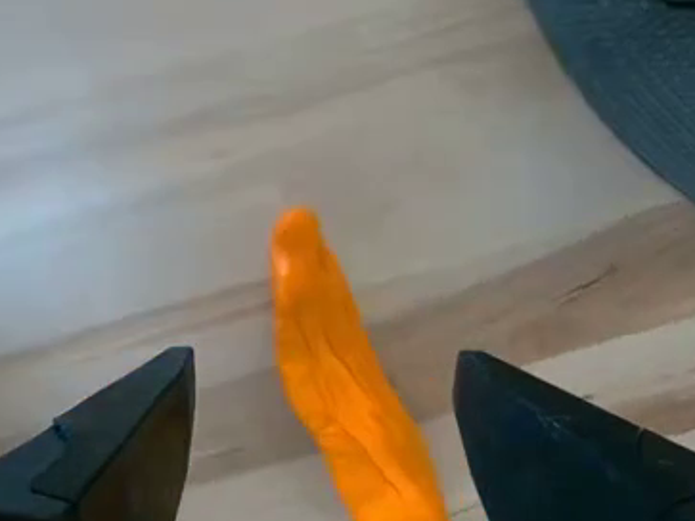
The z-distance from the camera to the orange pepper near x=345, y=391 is 199 millimeters.
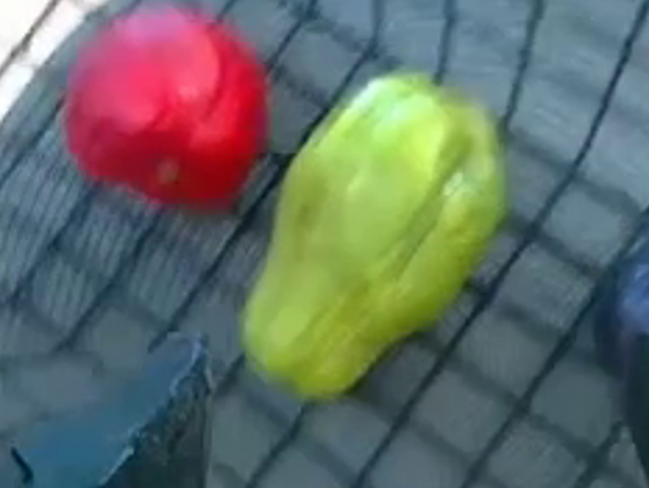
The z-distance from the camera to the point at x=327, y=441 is 310 millimeters.
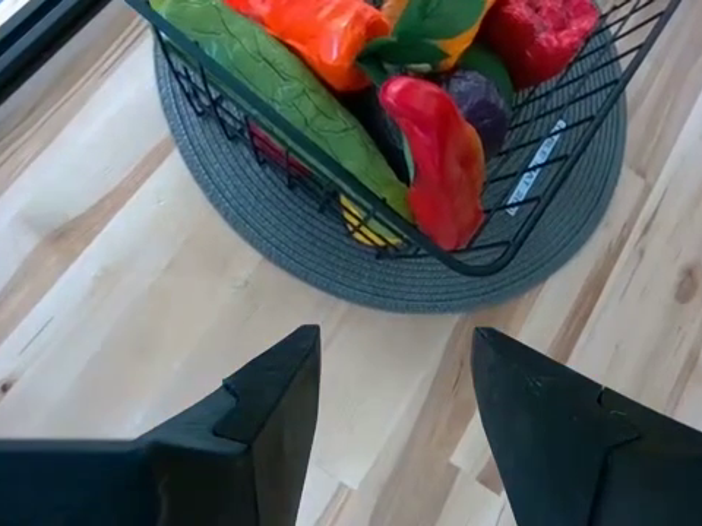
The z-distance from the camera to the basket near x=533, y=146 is 366 millimeters.
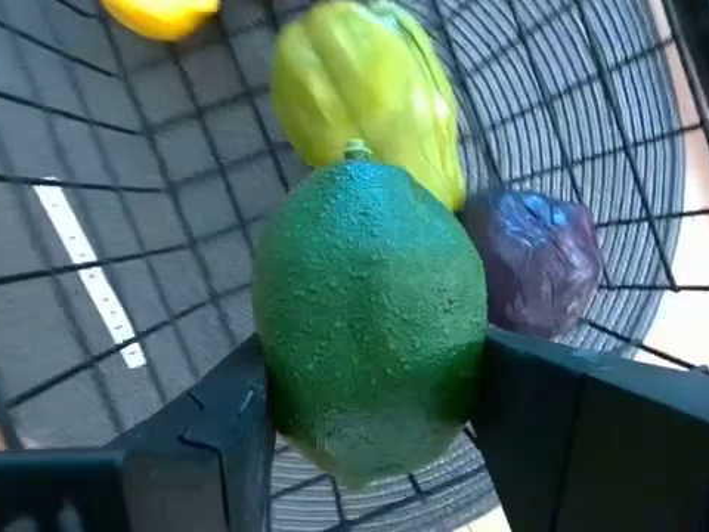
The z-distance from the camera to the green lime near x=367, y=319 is 82 millimeters.
